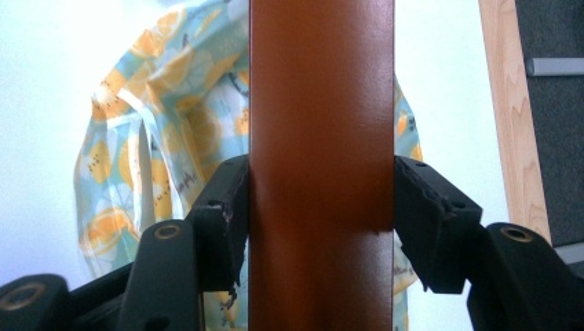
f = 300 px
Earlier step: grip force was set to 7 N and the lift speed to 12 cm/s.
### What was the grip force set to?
7 N

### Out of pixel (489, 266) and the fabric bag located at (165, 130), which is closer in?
pixel (489, 266)

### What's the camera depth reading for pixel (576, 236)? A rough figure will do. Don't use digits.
one hundred seventeen centimetres

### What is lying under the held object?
fruit-print fabric

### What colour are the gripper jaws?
black

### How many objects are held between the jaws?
one

